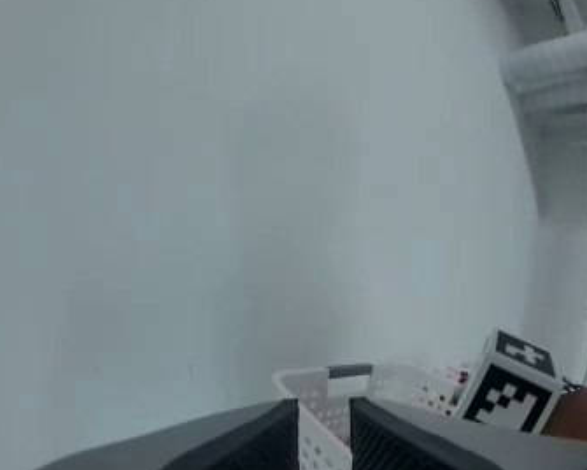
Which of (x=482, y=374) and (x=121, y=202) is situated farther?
(x=121, y=202)

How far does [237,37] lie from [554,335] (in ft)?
4.926

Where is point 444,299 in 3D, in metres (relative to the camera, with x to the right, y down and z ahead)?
(0.375, 0.155, 0.581)

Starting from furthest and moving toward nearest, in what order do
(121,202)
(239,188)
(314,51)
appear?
1. (314,51)
2. (239,188)
3. (121,202)

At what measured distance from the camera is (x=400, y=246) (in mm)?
509

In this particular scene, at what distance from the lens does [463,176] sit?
62.2 cm

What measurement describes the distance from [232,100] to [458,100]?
619 millimetres

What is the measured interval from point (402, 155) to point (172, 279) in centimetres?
47.7

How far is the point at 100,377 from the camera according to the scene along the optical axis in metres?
0.285

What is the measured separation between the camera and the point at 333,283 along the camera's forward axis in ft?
1.442

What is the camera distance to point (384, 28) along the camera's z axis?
0.505 meters

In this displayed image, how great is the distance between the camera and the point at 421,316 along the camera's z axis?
1.778 ft

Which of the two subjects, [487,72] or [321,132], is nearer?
[321,132]

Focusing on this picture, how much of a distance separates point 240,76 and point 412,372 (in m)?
0.545

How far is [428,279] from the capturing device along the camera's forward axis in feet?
1.808

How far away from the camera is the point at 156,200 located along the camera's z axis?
12.95 inches

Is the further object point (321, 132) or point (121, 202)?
point (321, 132)

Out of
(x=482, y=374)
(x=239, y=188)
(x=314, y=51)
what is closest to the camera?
(x=482, y=374)

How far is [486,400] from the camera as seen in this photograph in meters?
0.140

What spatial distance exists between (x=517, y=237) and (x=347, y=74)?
88.4 cm

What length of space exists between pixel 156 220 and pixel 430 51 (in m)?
0.736

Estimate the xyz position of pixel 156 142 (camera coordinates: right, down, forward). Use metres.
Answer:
(-0.178, -0.122, 0.329)

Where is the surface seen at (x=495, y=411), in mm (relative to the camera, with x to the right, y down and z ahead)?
(147, 128, 135)
